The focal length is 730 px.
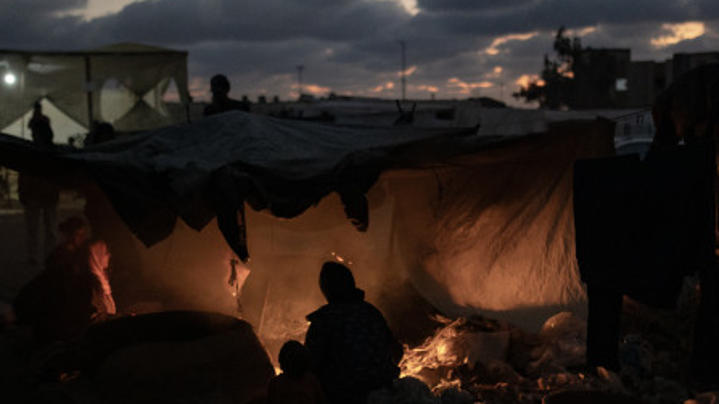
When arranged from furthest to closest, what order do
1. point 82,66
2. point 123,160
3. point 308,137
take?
point 82,66 → point 308,137 → point 123,160

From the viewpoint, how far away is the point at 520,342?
20.6ft

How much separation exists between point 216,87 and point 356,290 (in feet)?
11.1

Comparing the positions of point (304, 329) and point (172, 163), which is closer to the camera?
point (172, 163)

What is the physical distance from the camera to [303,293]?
6731 millimetres

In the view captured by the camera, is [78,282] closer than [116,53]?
Yes

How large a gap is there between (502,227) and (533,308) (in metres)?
0.81

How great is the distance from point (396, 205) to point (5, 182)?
13.9 metres

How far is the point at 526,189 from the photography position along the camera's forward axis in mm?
6759

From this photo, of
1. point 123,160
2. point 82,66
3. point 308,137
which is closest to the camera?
point 123,160

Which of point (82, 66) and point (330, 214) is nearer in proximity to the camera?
point (330, 214)

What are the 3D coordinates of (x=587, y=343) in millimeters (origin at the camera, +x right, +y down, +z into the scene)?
(1735, 1075, 5456)

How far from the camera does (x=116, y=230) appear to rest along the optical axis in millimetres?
7666

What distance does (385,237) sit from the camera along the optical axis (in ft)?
24.3

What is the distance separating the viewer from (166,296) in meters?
7.35

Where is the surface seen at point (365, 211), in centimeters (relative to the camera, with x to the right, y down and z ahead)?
(5, 7, 539)

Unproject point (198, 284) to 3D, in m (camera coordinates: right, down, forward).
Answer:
(-1.57, 0.80, 7.16)

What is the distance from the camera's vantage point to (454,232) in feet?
23.8

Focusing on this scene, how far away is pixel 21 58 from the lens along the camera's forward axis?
46.1 ft

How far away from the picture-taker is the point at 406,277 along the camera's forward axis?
7.50 m

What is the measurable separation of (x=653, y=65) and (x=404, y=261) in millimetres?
35068

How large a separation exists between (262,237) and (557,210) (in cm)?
278

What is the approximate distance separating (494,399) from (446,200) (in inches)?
98.5
